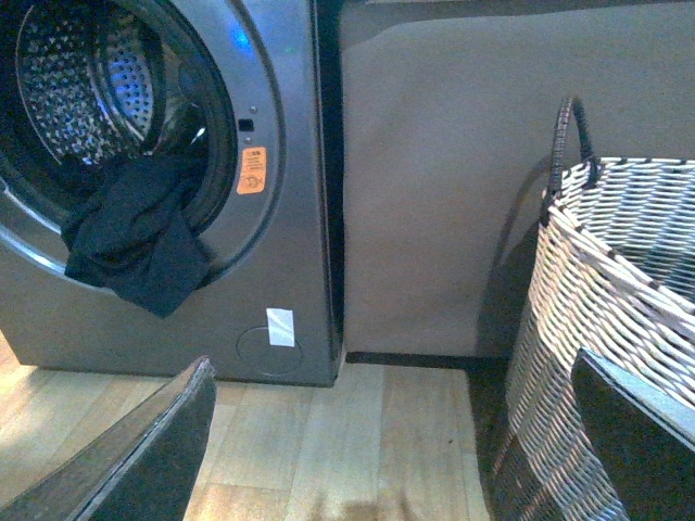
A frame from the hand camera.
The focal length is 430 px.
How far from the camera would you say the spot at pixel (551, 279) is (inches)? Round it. It's 17 inches away.
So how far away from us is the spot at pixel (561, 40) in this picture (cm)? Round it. 44 centimeters or so.
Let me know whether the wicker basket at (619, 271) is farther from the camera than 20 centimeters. Yes.
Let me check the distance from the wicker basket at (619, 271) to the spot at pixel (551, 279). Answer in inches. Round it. That's roughly 4 inches.
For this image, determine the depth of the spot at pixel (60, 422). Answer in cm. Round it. Roughly 71 centimeters from the viewpoint.
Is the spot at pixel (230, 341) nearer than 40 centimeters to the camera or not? No.
